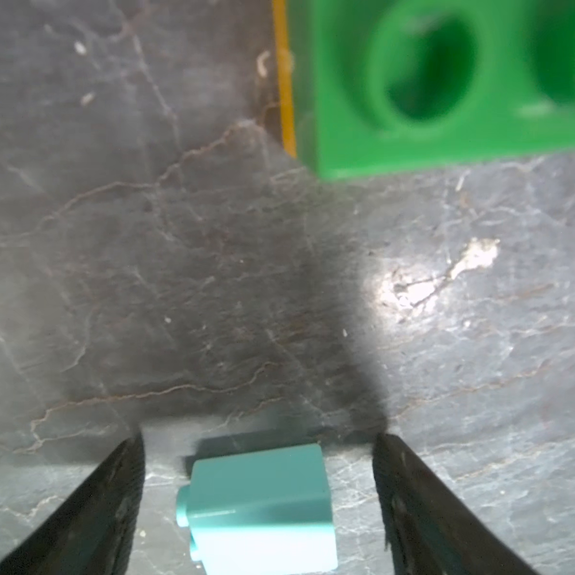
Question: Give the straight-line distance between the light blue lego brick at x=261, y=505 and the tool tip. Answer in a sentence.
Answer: The gap from the gripper tips to the light blue lego brick at x=261, y=505 is around 1.2 cm.

